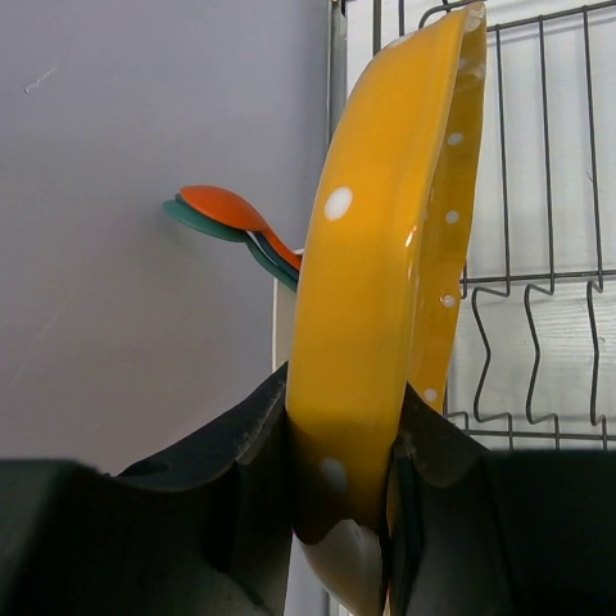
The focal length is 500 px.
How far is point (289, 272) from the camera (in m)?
0.284
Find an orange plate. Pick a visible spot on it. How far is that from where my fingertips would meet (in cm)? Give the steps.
Where the fingertips would meet: at (341, 373), depth ≈ 14.9 cm
Orange plate: at (385, 284), depth ≈ 8.3 cm
Ahead = object depth − fingertip depth = 8.3 − 14.9 = -6.6 cm
Right of the fingertips ≈ 1.0 cm
Down from the fingertips ≈ -2.2 cm
Distance = √(ahead² + right² + down²) = √((-6.6)² + 1.0² + (-2.2)²) = 7.0 cm
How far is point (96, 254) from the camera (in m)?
0.223
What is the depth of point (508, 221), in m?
0.377
